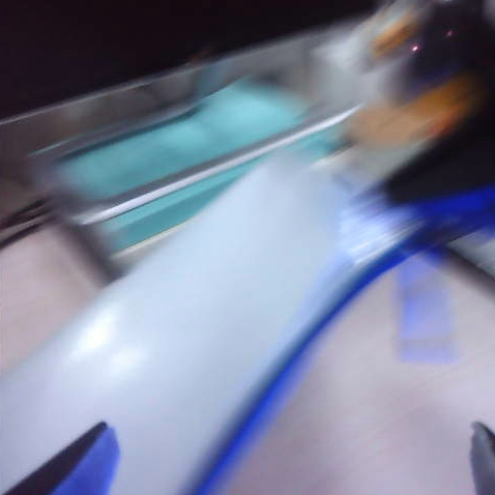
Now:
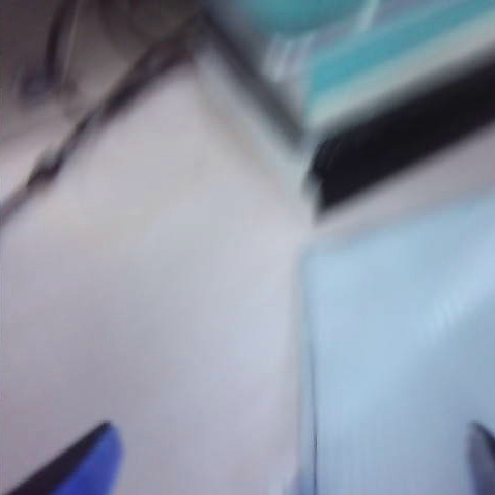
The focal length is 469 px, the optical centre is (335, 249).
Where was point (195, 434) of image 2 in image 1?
out of view
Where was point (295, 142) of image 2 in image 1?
[106, 280]
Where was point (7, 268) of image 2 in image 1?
out of view
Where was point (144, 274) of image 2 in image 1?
out of view
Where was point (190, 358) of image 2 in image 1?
out of view
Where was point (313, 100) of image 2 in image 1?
[118, 244]
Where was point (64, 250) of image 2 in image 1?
out of view
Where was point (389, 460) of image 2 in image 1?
out of view
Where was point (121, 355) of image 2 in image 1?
out of view
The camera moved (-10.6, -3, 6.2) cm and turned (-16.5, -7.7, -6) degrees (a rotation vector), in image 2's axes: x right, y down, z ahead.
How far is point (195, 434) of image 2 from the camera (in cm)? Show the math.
Same point in image 1: out of view, so can't triangulate
Depth: about 28.4 cm
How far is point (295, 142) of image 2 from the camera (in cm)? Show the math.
Same point in image 1: (106, 280)
Lens distortion: small
With the camera's turn undone = (106, 280) rotated by (16.5, 7.7, 6) degrees = (180, 125)
Shift in x = 180 - 295 = -115 px
Pixels from centre = 180 - 335 = -155 px
Depth = (focal length * move right - pixels from centre * move ahead) / shift = (469 * (-10.6) - (-155) * 6.2) / (-115) = (-4971.4 - (-961)) / (-115) = -4010.4 / (-115) = 34.9 cm
